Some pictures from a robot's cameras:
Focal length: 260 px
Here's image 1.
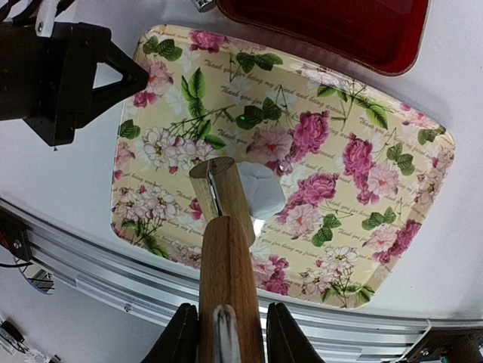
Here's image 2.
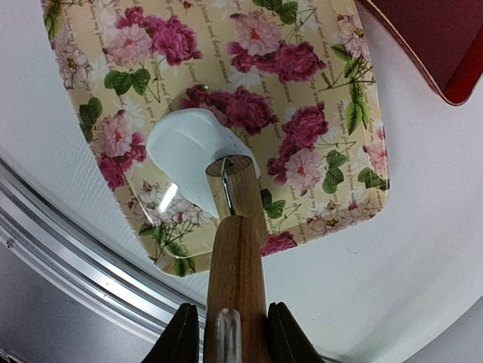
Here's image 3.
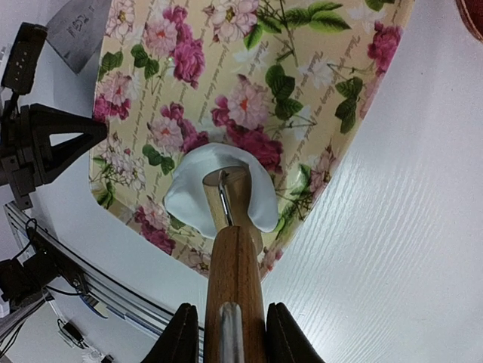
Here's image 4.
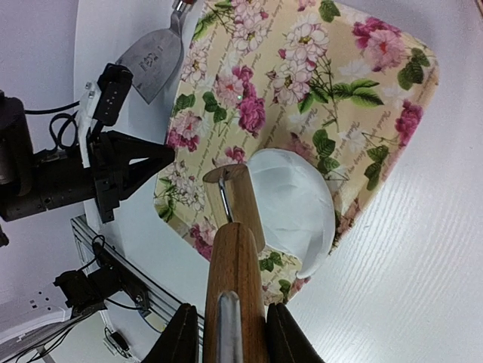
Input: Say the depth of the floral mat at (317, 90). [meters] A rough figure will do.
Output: 0.19 metres
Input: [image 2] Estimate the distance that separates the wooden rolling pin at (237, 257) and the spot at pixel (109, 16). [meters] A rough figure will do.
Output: 0.18 metres
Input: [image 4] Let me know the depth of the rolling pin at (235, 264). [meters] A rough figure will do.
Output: 0.10 metres
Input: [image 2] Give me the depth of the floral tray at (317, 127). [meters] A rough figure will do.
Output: 0.18 metres
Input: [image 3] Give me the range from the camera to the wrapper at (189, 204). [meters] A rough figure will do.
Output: 0.17 metres
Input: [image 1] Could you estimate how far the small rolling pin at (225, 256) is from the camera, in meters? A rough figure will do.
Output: 0.11 metres
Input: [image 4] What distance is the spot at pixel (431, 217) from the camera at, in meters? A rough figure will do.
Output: 0.17 metres
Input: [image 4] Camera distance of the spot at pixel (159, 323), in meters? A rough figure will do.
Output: 0.47 metres
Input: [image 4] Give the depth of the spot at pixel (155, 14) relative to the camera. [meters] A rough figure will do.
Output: 0.27 metres
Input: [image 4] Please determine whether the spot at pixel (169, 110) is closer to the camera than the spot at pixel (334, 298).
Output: no
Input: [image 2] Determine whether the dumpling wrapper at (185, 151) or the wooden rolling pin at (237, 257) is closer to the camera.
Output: the wooden rolling pin
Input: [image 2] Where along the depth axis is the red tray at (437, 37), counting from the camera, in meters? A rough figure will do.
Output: 0.15 metres
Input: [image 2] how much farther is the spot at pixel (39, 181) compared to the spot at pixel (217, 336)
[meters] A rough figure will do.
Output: 0.12 metres
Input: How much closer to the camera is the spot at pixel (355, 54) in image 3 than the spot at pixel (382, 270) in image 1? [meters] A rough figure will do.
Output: 0.10 metres
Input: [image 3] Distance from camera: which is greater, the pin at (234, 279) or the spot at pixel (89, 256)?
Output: the spot at pixel (89, 256)
